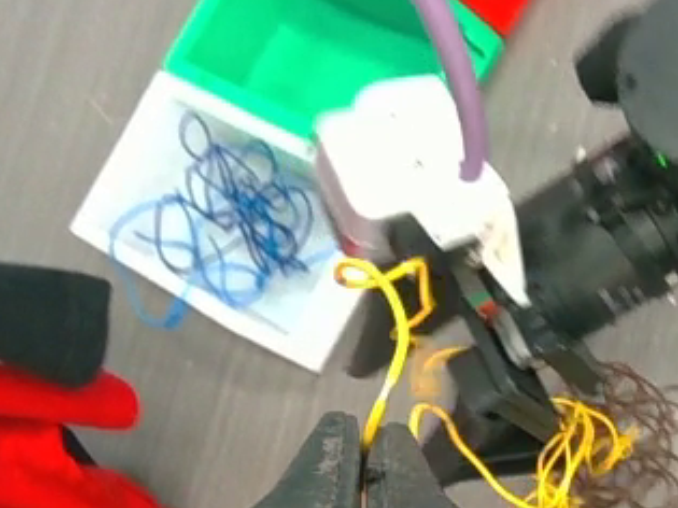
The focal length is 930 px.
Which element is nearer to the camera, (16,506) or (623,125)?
(16,506)

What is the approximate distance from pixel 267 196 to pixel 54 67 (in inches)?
9.40

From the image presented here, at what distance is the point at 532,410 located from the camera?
12.00 inches

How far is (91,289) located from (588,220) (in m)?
0.260

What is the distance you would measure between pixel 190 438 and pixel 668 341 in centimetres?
31.9

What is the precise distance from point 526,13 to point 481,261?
38.2 centimetres

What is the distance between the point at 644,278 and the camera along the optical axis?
0.315m

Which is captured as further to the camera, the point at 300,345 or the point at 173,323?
the point at 173,323

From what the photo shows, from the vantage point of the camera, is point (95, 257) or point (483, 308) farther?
point (95, 257)

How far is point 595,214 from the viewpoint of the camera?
31.7 centimetres

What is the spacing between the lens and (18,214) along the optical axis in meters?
0.732

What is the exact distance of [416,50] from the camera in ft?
2.119

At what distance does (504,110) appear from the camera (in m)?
0.614

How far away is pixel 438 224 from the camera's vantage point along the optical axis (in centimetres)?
26.8

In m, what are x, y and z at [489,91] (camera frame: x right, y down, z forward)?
(0.100, -0.107, 0.622)

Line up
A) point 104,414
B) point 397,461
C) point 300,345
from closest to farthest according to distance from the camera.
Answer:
point 397,461, point 104,414, point 300,345

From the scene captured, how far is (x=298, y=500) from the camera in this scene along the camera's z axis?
10.3cm

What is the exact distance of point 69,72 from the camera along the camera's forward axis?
749 millimetres

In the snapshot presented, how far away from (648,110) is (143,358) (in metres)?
0.482

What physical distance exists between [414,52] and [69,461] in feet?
1.154

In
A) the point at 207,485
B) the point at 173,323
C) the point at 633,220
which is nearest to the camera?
the point at 633,220

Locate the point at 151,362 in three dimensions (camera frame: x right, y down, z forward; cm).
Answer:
(-13.2, 7.8, 65.9)

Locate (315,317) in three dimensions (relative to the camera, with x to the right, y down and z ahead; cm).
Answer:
(-1.4, 4.0, 58.0)
